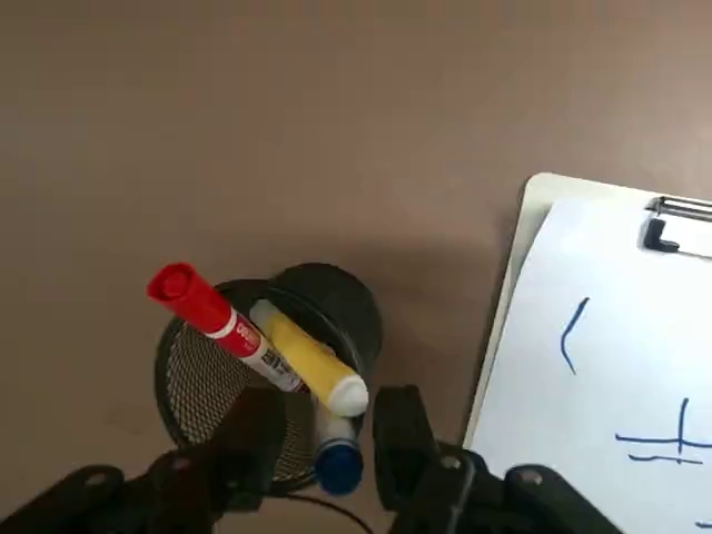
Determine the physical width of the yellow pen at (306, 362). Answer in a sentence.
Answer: The real width of the yellow pen at (306, 362) is roughly 1.6 cm.
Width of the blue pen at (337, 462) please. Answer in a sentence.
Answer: The blue pen at (337, 462) has a width of 1.3 cm.
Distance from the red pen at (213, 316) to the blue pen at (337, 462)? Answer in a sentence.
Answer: The real-world distance between the blue pen at (337, 462) and the red pen at (213, 316) is approximately 6.7 cm.
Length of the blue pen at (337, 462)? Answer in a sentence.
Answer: Lengthwise, the blue pen at (337, 462) comes in at around 2.4 cm.
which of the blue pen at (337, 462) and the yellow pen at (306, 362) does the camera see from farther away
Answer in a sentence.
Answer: Of the pair the blue pen at (337, 462) and the yellow pen at (306, 362), the one farther out is the yellow pen.
